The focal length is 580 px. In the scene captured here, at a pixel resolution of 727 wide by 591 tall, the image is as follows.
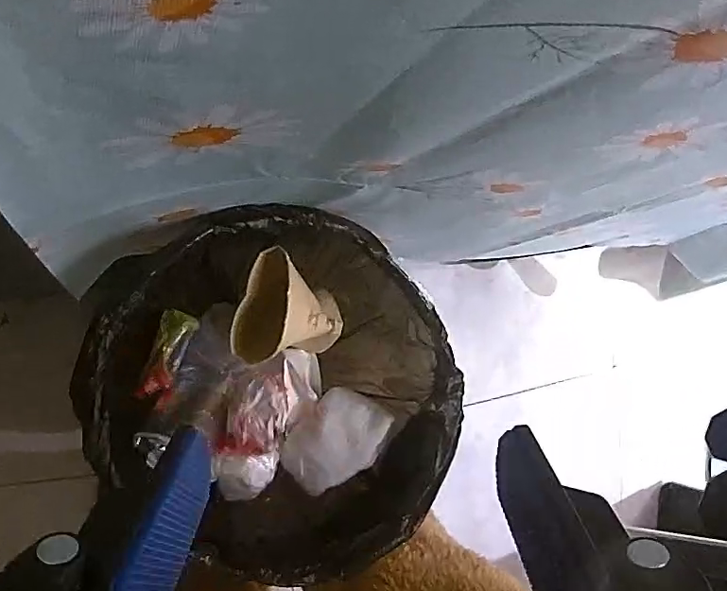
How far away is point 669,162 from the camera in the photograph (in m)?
0.255

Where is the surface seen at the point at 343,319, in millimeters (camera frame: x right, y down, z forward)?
(-15, 18, 449)

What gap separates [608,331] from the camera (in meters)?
1.228

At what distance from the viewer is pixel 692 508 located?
1.171 meters

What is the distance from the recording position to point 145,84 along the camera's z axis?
0.127 metres

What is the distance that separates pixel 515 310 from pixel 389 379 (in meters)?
0.735

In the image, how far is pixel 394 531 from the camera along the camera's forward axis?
0.377 meters

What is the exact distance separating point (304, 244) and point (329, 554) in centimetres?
21.3

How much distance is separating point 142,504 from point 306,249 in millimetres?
316

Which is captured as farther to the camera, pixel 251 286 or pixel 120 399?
pixel 251 286

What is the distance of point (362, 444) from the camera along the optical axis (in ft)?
1.409

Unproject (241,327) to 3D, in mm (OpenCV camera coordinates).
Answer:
(-84, 22, 395)

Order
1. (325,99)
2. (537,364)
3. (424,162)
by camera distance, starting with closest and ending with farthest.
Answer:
(325,99) → (424,162) → (537,364)

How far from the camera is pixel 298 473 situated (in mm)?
434

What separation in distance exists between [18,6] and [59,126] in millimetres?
60

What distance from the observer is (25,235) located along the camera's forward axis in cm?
22.5

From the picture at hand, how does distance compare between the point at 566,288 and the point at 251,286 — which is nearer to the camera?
the point at 251,286

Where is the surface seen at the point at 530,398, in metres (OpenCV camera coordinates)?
(0.334, 0.206, 1.124)

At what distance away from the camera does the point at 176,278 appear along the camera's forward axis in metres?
0.367

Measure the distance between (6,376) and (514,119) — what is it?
0.788 metres

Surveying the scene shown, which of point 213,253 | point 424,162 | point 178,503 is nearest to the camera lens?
point 178,503

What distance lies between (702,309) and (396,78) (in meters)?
1.546

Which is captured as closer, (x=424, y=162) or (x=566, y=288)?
(x=424, y=162)
